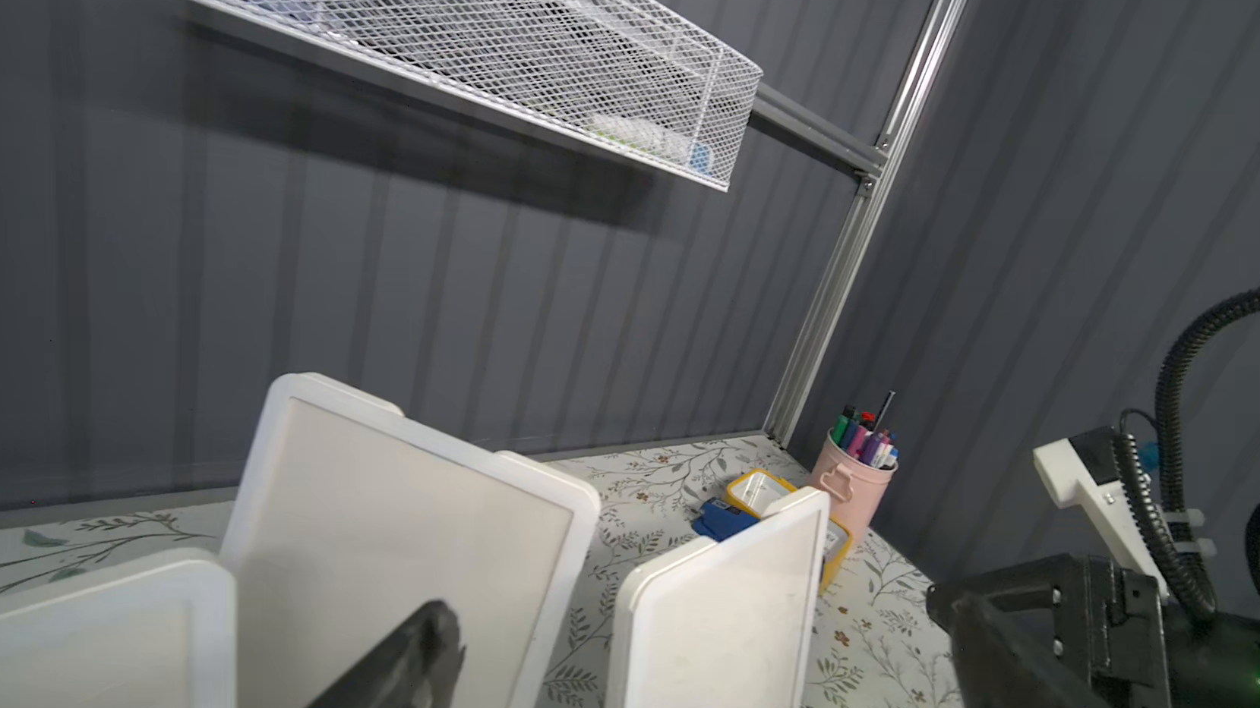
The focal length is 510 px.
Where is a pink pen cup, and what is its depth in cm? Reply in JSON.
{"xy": [844, 478], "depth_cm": 63.1}
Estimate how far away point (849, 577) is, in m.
0.61
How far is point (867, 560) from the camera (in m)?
0.65
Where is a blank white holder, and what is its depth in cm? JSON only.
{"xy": [383, 519], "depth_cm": 24.0}
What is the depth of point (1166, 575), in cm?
25.1
